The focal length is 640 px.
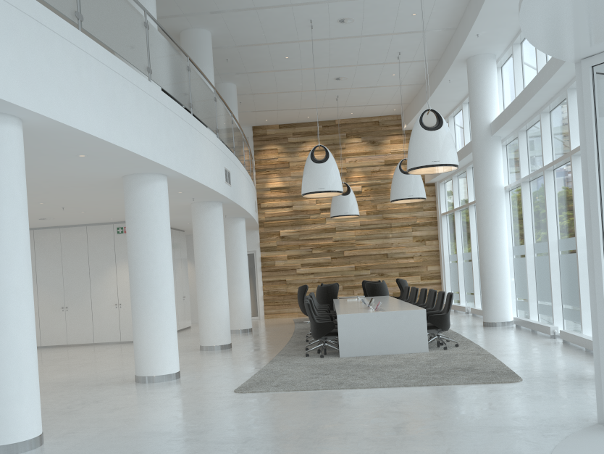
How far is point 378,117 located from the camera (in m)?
22.3

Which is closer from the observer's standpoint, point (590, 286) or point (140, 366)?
point (590, 286)

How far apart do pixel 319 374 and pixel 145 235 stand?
3.27 metres

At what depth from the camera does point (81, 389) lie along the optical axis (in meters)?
9.16

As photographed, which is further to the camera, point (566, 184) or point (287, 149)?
point (287, 149)

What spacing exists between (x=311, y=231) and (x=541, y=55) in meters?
11.2

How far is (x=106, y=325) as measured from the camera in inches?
641

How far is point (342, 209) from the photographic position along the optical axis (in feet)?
62.1

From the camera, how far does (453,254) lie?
2107cm

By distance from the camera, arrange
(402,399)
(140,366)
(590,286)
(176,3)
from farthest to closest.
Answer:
(176,3) > (140,366) > (402,399) > (590,286)

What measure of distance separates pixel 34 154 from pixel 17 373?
308cm

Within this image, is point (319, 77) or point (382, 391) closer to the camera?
point (382, 391)

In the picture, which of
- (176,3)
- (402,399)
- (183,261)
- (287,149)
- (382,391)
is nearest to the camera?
(402,399)

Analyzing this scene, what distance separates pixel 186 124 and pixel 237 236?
7109mm

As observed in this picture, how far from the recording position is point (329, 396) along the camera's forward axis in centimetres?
746

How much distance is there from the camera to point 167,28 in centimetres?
1364

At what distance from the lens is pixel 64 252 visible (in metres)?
16.5

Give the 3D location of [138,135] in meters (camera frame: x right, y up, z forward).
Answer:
(-2.07, 1.16, 8.29)

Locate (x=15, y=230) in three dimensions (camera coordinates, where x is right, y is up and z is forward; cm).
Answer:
(-263, -4, 595)

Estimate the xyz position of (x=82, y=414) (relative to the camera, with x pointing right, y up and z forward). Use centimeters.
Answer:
(-254, -217, 734)

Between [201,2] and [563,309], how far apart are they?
893cm

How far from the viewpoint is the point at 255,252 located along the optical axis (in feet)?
73.7

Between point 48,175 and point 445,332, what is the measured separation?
28.1 feet
